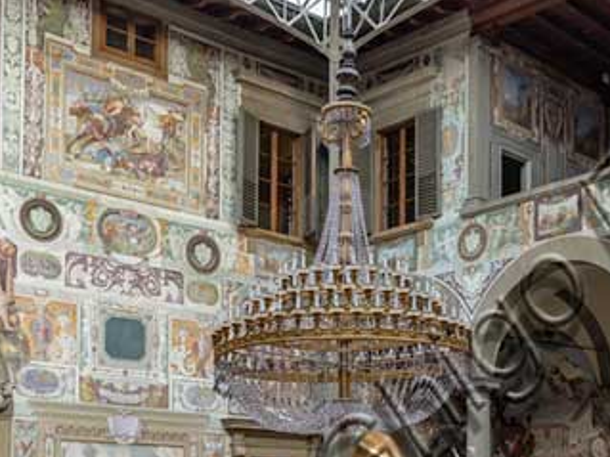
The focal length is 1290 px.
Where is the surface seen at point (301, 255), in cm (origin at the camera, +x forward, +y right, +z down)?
(1912, -4, 40)

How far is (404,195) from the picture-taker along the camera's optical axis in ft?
62.5

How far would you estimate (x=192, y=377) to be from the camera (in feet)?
57.7

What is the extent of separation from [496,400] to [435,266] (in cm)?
280

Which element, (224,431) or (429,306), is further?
(224,431)

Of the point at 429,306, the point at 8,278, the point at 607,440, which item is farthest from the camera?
the point at 607,440

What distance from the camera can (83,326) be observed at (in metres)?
16.7

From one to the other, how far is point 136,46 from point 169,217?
2.33 metres

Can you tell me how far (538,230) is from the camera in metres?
16.7

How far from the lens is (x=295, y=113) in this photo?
19.7 metres

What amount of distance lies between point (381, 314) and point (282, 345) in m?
1.14

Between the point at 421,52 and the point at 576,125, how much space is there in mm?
2752

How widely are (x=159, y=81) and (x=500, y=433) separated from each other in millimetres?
7729

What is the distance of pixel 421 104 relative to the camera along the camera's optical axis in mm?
18916

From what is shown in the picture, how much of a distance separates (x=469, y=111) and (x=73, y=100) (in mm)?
5309

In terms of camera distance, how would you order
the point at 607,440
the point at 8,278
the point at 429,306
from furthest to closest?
the point at 607,440 → the point at 8,278 → the point at 429,306

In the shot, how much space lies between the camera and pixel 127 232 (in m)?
17.3

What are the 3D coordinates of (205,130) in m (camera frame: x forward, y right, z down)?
(18.51, -1.35, -1.35)

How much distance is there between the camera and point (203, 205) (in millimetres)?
18258

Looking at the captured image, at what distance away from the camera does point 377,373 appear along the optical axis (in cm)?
1190

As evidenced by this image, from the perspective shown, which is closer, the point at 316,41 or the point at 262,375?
the point at 262,375

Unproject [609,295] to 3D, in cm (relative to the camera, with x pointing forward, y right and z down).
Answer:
(1890, 454, 99)

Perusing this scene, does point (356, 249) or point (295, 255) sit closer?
point (356, 249)
